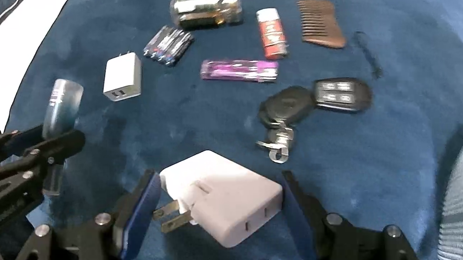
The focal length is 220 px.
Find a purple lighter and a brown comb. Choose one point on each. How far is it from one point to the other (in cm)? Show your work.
Purple lighter: pixel (251, 71), depth ≈ 22.0 cm
Brown comb: pixel (321, 28), depth ≈ 23.0 cm
Gap in the image plane ≈ 11.2 cm
Depth gap = 23.0 - 22.0 = 1.0 cm
Distance = √(gap in the image plane² + depth gap²) = √(11.2² + 1.0²) = 11.2 cm
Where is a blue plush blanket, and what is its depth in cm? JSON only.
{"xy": [379, 166], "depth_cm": 16.5}
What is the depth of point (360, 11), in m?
0.240
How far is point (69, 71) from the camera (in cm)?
28.4
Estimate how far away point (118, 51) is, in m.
0.276
